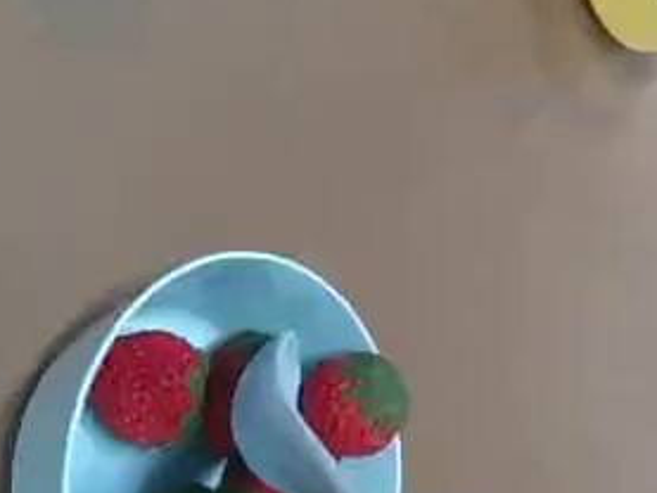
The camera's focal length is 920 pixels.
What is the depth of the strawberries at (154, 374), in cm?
25.4
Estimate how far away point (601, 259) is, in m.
0.48
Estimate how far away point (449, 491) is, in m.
0.38
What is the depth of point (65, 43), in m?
0.27
